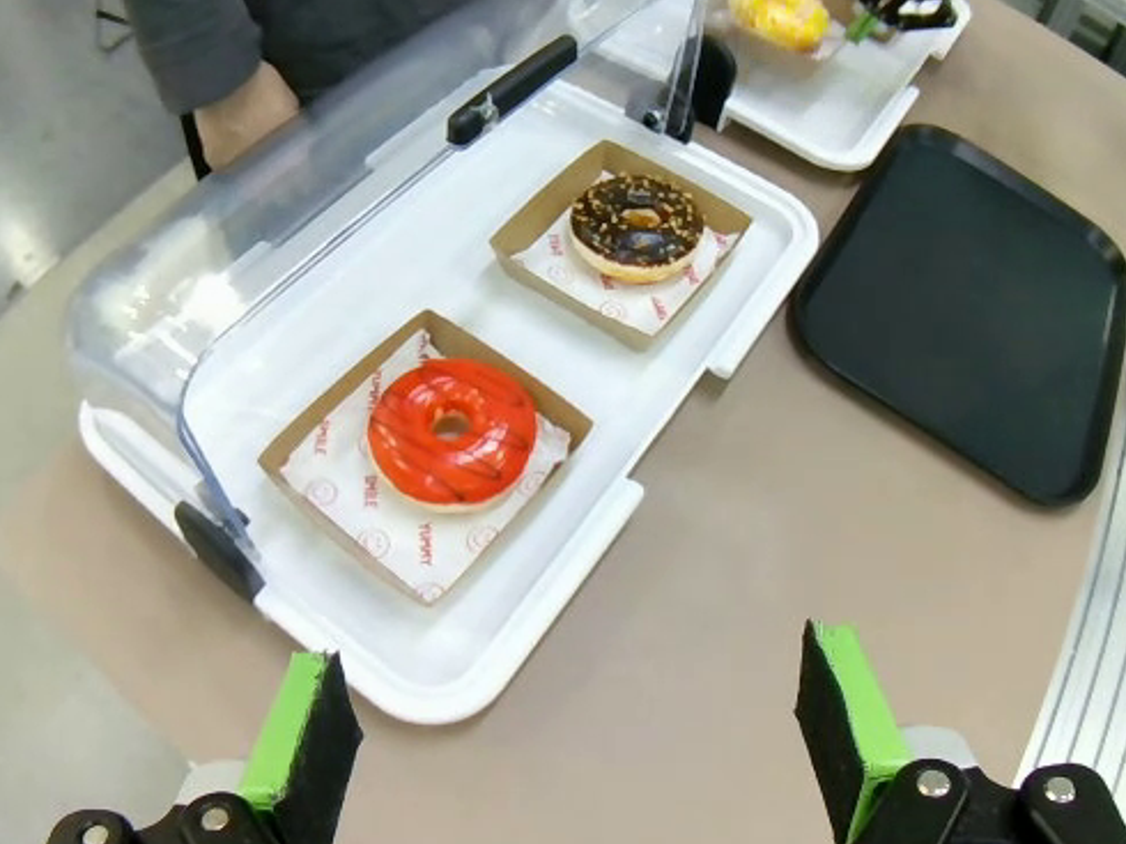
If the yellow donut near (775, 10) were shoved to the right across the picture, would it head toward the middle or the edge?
The edge
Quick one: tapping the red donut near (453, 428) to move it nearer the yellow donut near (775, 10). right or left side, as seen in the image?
Left
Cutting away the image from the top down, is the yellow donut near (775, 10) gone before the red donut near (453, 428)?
Yes
